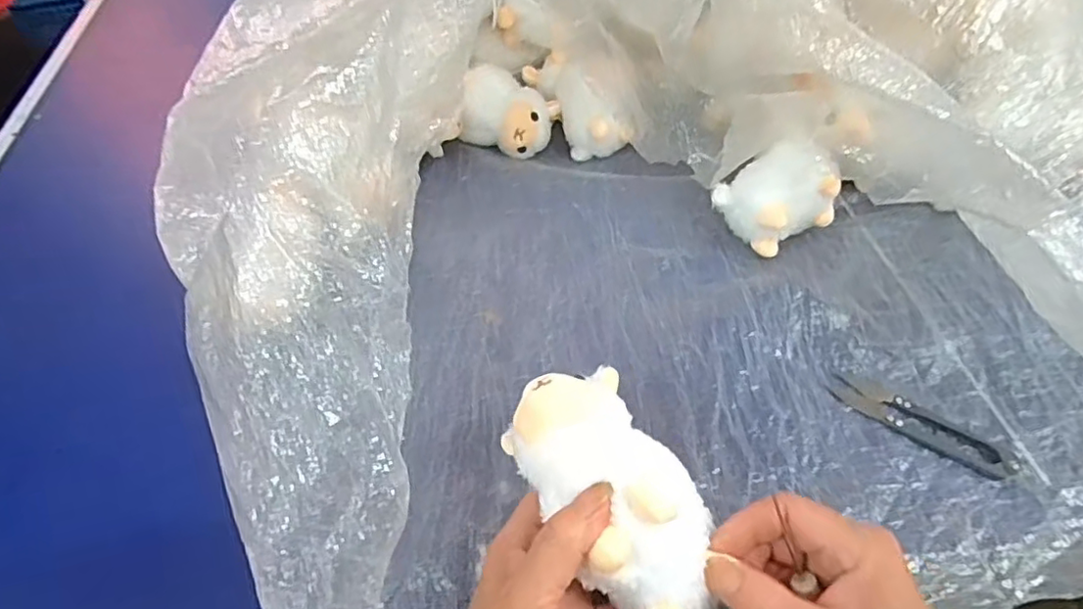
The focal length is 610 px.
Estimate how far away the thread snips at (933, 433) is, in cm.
36.8
